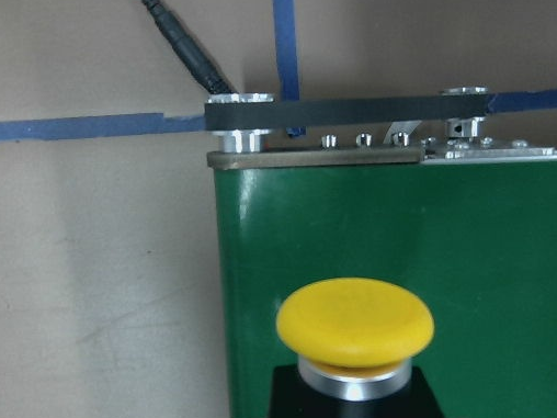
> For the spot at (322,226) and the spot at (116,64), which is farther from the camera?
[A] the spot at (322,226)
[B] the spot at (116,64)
B
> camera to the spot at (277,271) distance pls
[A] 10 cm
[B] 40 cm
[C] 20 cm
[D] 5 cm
C
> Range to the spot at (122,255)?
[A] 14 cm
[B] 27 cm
B
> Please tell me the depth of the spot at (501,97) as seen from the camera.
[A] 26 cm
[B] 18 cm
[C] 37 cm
A
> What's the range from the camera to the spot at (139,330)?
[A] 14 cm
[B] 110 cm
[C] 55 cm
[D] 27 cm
D
